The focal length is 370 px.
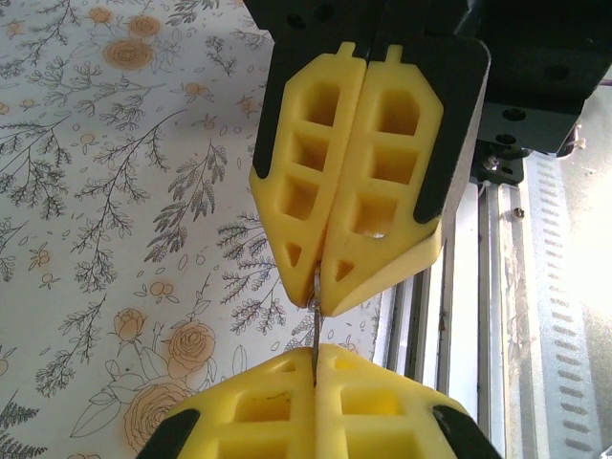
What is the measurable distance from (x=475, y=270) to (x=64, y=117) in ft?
1.099

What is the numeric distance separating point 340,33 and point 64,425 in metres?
0.226

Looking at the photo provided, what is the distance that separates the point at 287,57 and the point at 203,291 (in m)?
0.178

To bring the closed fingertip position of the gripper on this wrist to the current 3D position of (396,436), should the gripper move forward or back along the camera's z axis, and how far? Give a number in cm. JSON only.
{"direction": "back", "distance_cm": 3.5}

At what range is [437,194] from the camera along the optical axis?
81 mm

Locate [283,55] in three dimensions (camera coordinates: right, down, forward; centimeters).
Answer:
(-0.7, -4.5, 9.6)

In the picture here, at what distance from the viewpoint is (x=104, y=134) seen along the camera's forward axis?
0.278m

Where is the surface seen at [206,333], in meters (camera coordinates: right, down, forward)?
(-0.063, 0.063, 0.228)

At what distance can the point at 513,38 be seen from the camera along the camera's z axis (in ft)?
0.318

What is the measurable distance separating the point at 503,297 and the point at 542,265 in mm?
54

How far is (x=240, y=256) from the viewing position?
0.836 feet

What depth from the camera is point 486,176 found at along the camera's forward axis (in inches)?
13.15

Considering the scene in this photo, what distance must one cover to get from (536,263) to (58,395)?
1.126 feet

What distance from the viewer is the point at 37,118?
27.3 centimetres

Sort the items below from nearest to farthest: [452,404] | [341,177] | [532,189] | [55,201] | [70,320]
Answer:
[452,404]
[341,177]
[70,320]
[55,201]
[532,189]

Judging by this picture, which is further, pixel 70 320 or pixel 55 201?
pixel 55 201

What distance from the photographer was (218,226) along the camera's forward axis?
26.2cm

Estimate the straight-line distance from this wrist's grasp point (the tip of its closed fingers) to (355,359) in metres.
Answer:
0.015

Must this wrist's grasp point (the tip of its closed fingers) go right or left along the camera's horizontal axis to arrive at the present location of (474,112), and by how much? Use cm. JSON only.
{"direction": "right", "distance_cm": 3.4}

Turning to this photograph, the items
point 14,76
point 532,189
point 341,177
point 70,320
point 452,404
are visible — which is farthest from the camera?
point 532,189

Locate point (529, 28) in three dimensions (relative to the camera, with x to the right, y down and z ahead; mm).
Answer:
(57, -52, 95)

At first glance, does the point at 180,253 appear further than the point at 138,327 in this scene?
Yes

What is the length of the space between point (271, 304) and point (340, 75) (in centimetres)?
18.0

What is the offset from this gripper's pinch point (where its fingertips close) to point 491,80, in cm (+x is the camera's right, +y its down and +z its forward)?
(5.3, -7.9, 1.6)

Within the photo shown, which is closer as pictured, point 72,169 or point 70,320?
point 70,320

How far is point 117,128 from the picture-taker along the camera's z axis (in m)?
0.282

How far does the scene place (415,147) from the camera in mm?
82
